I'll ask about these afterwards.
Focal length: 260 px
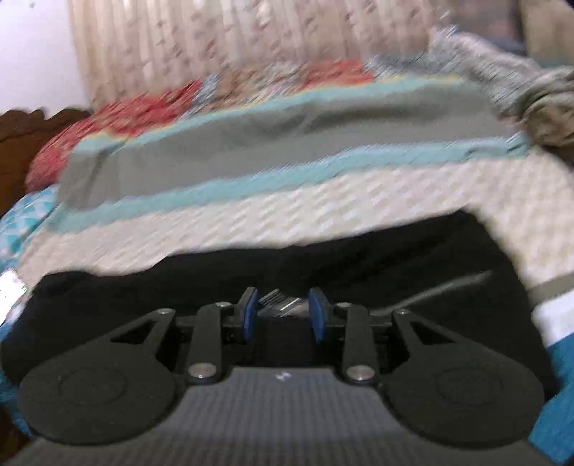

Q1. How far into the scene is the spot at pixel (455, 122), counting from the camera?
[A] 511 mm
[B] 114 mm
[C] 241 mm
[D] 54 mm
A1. A

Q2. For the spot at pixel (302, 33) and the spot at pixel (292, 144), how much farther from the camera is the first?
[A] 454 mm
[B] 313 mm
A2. A

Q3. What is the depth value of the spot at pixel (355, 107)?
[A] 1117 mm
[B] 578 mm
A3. B

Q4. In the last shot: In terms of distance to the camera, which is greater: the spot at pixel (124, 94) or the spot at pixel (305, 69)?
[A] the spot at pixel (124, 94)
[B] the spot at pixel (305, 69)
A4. A

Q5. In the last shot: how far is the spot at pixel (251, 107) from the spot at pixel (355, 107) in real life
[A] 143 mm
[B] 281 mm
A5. B

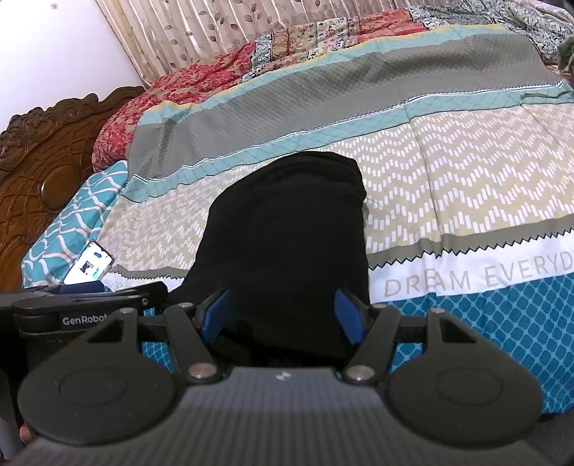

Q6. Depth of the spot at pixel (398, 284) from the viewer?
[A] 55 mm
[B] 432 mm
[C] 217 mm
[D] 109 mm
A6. C

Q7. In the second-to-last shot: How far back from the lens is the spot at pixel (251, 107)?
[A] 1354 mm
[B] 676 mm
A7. B

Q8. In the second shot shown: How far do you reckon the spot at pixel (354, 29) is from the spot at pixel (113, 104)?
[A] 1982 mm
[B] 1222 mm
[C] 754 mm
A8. B

